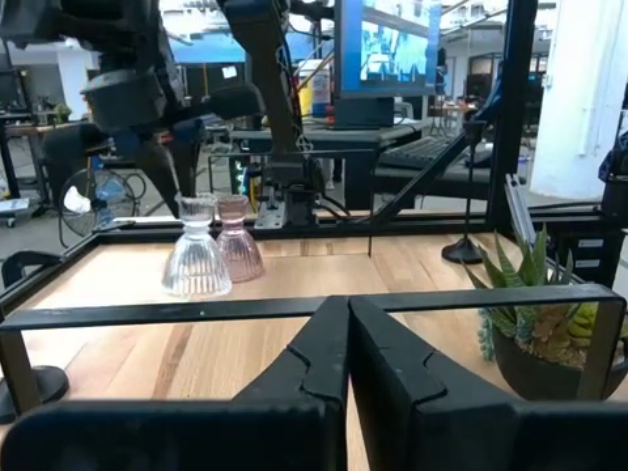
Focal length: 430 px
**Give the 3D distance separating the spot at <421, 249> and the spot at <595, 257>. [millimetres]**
Around 361 millimetres.

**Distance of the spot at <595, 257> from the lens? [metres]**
0.79 metres or so.

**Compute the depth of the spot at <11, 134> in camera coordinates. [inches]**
132 inches.

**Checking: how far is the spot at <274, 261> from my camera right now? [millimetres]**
Somewhere near 656 millimetres.

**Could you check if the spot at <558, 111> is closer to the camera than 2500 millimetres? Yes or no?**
no

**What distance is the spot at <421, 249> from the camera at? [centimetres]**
I'd estimate 69 centimetres.

